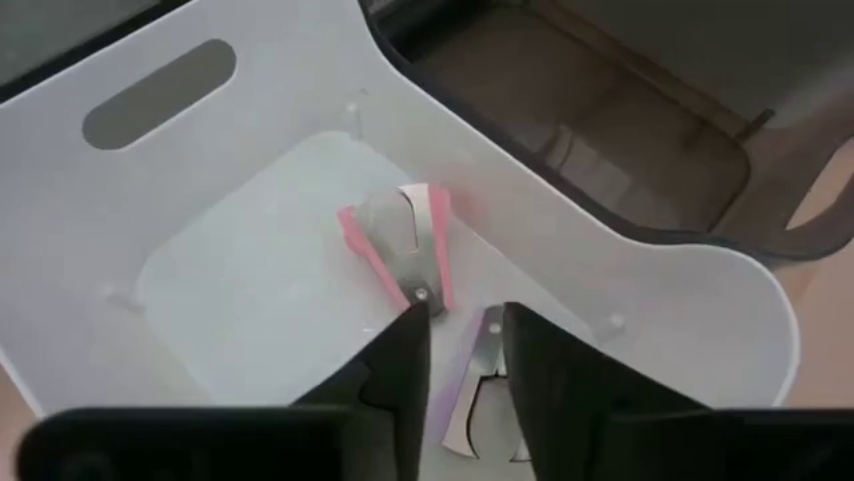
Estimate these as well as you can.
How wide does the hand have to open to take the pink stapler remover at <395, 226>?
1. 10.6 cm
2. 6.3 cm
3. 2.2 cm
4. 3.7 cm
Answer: 4
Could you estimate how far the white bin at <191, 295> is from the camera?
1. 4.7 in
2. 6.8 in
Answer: 2
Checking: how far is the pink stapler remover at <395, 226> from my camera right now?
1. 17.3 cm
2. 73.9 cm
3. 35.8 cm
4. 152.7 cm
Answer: 1
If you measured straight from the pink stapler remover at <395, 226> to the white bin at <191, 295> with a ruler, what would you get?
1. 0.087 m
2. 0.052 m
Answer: 1
